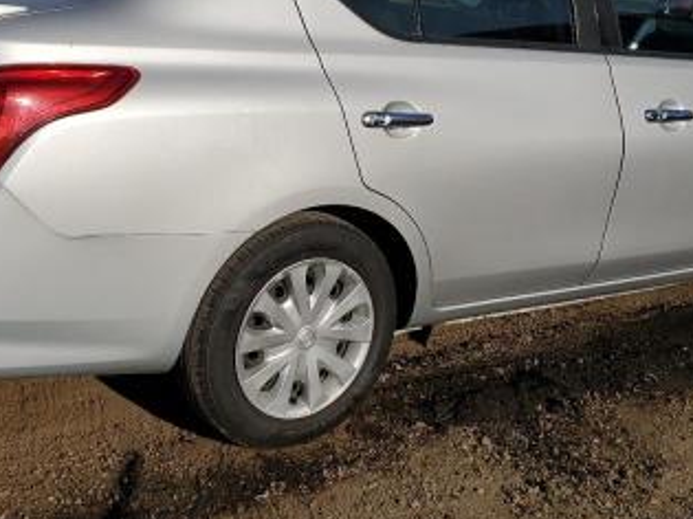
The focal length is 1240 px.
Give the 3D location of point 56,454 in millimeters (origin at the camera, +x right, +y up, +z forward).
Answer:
(-854, -571, 3669)

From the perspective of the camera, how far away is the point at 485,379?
443cm

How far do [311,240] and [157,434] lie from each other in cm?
82

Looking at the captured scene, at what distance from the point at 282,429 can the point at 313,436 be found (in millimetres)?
129

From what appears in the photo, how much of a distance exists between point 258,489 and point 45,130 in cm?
121

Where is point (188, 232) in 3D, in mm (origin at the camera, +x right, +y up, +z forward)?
(-424, 74, 3306)

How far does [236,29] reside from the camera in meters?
3.43

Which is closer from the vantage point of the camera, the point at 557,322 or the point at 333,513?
the point at 333,513

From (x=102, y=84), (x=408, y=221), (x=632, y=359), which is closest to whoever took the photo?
(x=102, y=84)

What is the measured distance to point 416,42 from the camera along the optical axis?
3749mm

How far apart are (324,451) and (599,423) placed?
97 centimetres

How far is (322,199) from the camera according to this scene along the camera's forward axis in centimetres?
351

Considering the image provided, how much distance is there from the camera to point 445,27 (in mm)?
3862

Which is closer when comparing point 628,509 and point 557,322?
point 628,509

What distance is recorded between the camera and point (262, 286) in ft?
11.5

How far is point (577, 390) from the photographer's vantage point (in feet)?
14.4

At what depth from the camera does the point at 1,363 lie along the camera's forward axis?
10.6 feet

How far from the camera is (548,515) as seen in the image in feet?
11.6

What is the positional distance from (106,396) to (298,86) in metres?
1.30

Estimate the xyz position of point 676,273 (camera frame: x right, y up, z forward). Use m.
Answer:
(1.25, -0.05, 4.70)

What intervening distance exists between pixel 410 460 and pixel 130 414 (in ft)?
2.96

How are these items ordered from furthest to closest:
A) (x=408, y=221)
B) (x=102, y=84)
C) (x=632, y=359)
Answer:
(x=632, y=359), (x=408, y=221), (x=102, y=84)

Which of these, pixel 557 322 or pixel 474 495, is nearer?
pixel 474 495
